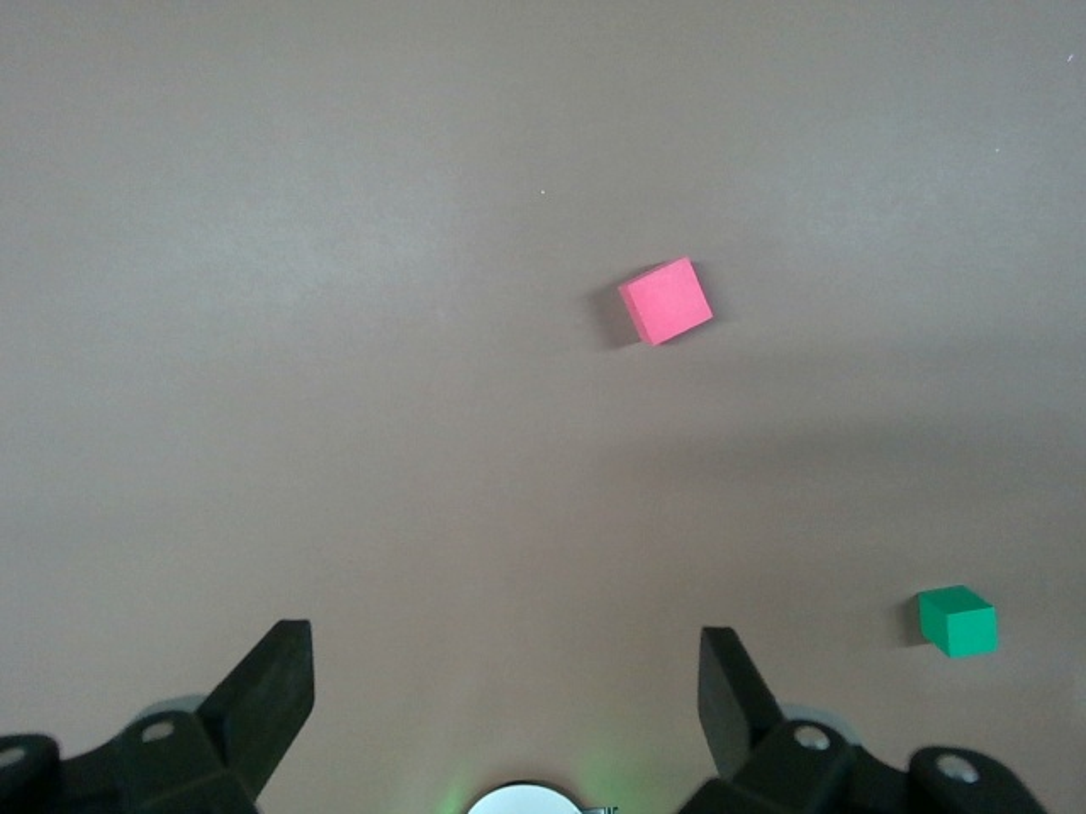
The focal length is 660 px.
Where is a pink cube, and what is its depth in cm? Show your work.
Location: (666, 297)
Edge pixels: (631, 317), (699, 287)
Span in the image = √((699 − 631)² + (317 − 287)²) = 74 px
Real span ≈ 6.5 cm
Depth = focal length × real span ÷ span in the image = 660 × 6.5 ÷ 74 = 58.0 cm
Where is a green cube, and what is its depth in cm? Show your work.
Location: (956, 618)
Edge pixels: (953, 588), (963, 657)
Span in the image = √((963 − 953)² + (657 − 588)²) = 70 px
Real span ≈ 6.9 cm
Depth = focal length × real span ÷ span in the image = 660 × 6.9 ÷ 70 = 65.1 cm
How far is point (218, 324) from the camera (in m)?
0.635
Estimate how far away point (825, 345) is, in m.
0.651
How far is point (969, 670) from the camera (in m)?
0.720
